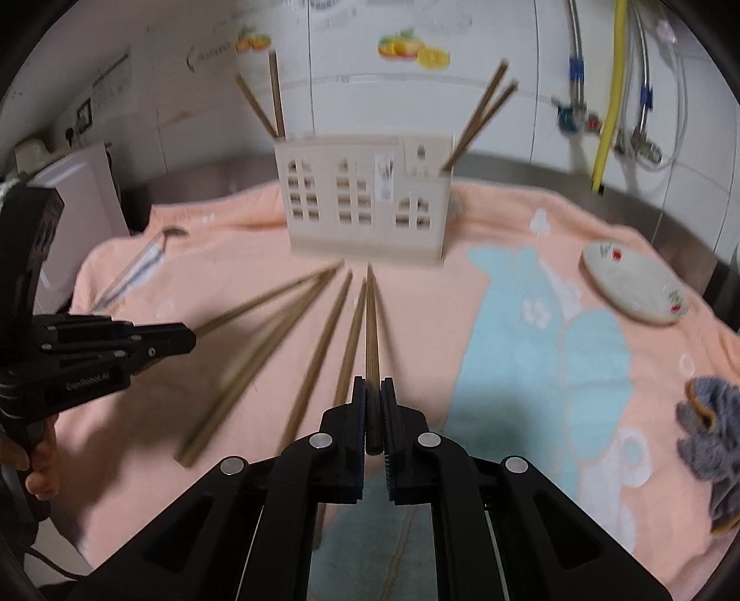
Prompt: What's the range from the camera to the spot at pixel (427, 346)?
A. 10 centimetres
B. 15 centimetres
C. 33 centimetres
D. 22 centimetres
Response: D. 22 centimetres

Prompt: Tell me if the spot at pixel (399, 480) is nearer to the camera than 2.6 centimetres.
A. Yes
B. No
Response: B. No

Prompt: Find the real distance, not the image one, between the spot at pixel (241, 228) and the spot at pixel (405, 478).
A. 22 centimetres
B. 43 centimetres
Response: B. 43 centimetres

